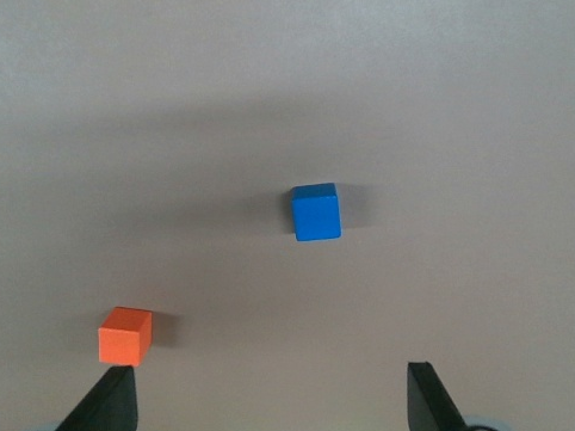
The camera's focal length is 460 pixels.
Question: Please state the horizontal and vertical adjustment that aligns the gripper's axis with the blue block at pixel (315,211). In millimeters, please. Digits only. Use signs: + is left and up.
Answer: [-28, 11]

Question: How far should I advance the hand so its fingertips are level with the blue block at pixel (315,211), in millimeters? Digits only.
Answer: 335

Question: how far in front of the tool tip is the orange-red cube at pixel (125,334), along the approach
In millimeters, please. Digits only.
Answer: 374

Question: Should the hand be moved left or right to match up with the orange-red cube at pixel (125,334)?
Answer: left

